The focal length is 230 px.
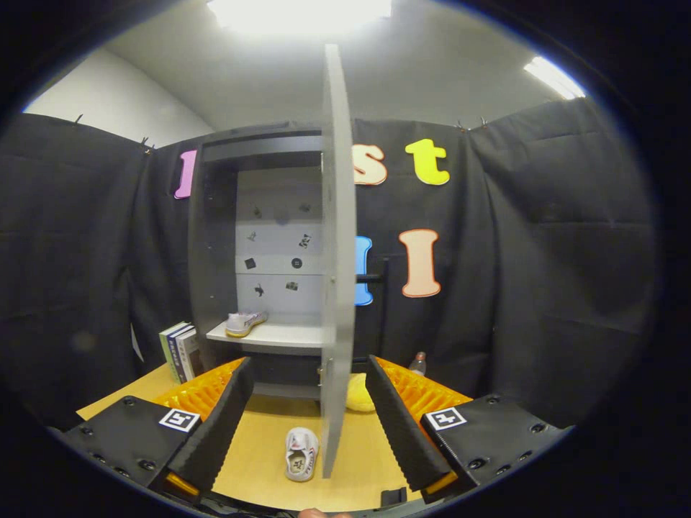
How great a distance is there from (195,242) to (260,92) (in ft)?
4.636

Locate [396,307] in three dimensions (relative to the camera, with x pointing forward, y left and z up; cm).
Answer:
(96.6, -22.6, -23.7)

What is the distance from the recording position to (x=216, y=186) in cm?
59.9

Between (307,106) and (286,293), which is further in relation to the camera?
(307,106)

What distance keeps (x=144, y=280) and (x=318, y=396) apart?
3.140 ft

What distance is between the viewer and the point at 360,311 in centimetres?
96.6

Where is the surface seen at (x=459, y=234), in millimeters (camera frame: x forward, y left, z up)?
(931, -507, 125)

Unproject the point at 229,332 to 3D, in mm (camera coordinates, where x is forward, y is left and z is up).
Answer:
(539, 305, -228)

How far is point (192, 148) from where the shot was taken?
0.783 m

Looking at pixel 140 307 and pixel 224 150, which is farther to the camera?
pixel 140 307

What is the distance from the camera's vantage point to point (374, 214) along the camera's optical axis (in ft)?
3.127

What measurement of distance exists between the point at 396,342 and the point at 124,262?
1379 millimetres

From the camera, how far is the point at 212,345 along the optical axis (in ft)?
1.822

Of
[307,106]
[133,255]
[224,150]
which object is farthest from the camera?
[307,106]

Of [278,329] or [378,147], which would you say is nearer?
[278,329]

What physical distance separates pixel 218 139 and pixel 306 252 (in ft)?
1.711

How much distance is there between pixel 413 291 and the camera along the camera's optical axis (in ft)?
3.147

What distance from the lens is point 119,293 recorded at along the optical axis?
0.692 meters

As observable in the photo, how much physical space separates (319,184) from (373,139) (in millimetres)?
427

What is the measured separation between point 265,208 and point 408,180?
618 millimetres

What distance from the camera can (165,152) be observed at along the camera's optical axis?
0.767m

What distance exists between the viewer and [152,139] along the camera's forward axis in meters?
0.818

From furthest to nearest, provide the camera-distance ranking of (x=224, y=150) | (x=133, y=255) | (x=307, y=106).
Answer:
1. (x=307, y=106)
2. (x=133, y=255)
3. (x=224, y=150)
